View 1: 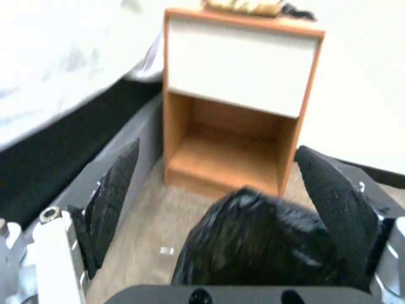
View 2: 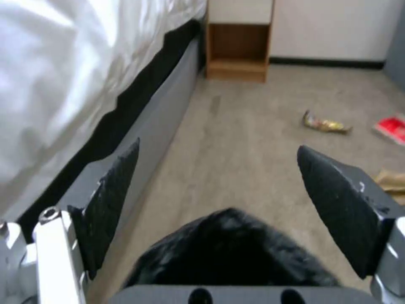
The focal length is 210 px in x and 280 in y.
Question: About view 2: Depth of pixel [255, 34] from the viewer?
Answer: About 152.4 centimetres from the camera.

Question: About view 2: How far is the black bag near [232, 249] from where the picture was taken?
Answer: Estimated at 27.6 centimetres.

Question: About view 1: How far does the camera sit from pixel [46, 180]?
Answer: That's 37.2 centimetres.

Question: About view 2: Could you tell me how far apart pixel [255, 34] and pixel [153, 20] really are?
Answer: 117.4 centimetres or so.

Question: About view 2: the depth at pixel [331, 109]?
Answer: I'd estimate 109.8 centimetres.

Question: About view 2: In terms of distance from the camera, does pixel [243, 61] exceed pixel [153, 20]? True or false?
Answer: true

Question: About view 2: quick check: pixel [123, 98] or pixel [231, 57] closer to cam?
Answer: It's pixel [123, 98].

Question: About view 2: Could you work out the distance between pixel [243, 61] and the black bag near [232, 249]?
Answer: I get 132.8 centimetres.

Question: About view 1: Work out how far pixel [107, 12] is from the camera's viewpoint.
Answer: Maybe 31.1 centimetres.

